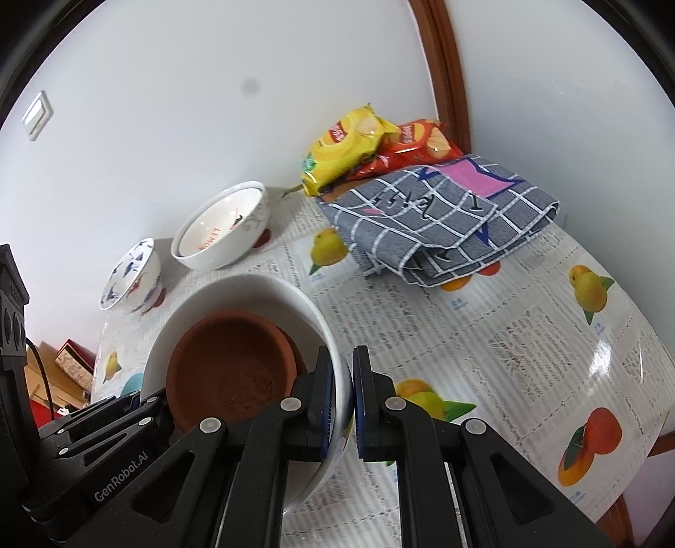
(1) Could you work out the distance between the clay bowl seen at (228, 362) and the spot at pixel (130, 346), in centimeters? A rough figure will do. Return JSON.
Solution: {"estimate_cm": 42}
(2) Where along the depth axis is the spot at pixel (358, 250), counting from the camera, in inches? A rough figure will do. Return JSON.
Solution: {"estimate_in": 12}
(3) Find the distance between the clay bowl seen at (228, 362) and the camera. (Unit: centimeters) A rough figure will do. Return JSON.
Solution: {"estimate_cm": 13}
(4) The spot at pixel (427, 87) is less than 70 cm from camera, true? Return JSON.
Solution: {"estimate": true}
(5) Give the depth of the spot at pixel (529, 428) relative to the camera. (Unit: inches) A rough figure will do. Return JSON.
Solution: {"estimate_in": 6}
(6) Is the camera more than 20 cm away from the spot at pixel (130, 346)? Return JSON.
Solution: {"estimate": true}
